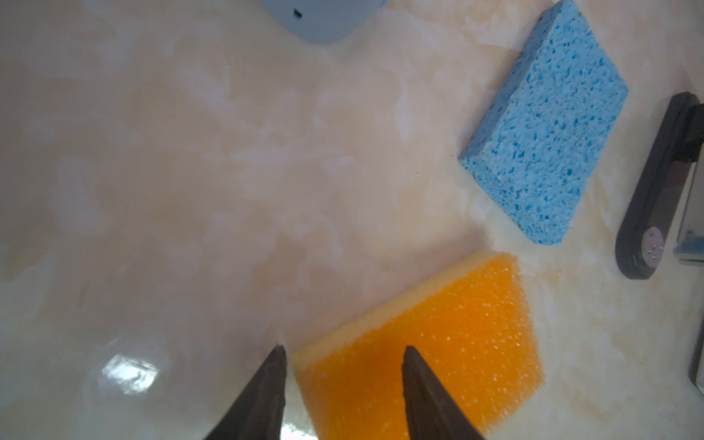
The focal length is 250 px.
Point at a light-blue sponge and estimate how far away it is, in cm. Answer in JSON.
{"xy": [534, 150], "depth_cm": 13.6}
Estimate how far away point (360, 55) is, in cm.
11.8
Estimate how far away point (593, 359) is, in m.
0.174
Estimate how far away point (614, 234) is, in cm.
18.2
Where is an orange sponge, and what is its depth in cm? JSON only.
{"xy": [463, 318], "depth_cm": 11.4}
